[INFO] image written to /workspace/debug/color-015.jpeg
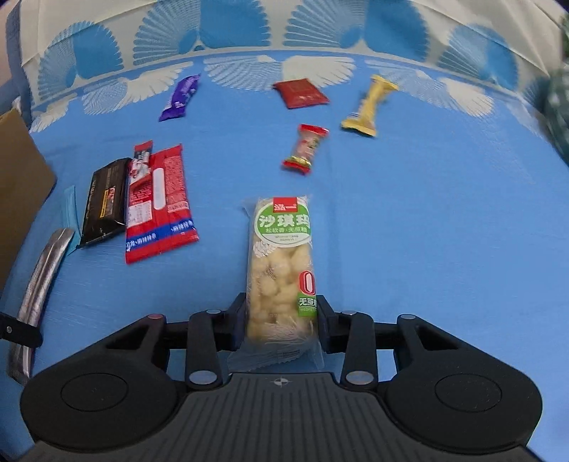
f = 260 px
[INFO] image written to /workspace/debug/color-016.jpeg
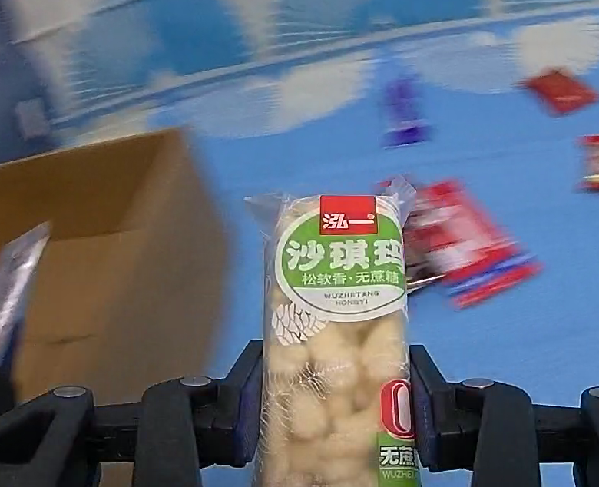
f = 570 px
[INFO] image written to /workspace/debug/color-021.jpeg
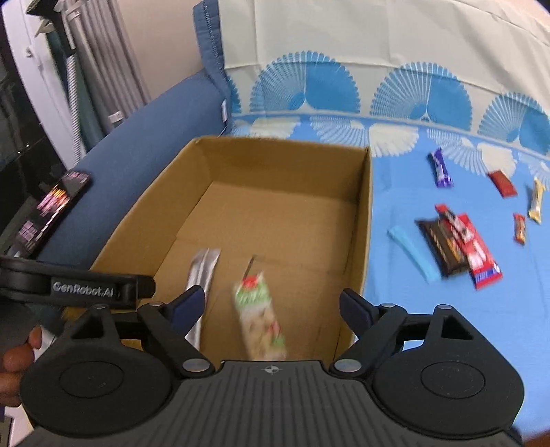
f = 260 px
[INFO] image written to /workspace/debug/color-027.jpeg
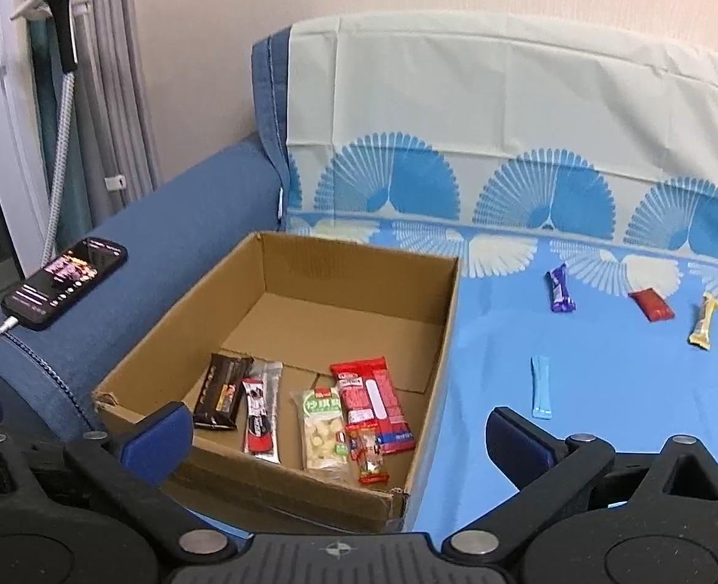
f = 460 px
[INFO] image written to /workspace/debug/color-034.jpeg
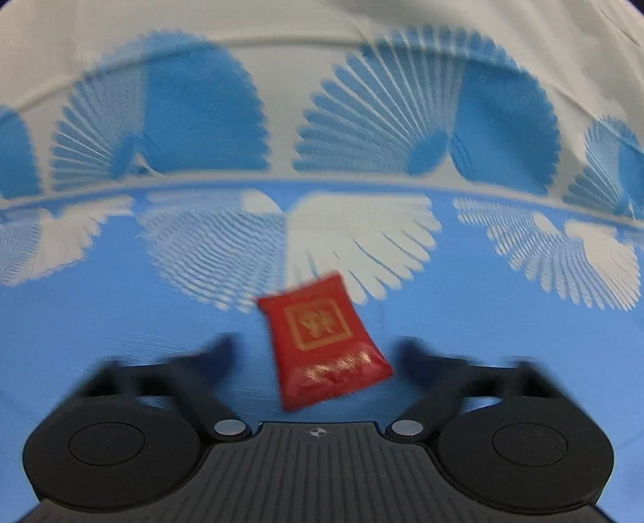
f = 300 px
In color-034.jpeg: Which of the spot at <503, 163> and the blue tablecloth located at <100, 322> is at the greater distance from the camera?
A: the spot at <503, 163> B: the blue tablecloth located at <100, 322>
A: the spot at <503, 163>
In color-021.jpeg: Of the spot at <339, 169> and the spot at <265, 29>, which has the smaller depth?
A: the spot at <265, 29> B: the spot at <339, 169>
B: the spot at <339, 169>
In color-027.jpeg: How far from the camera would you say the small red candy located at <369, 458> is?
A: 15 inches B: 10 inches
A: 15 inches
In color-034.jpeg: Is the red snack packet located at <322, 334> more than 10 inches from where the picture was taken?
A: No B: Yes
A: No
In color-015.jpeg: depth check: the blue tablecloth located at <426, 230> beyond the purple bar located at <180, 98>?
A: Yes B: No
B: No
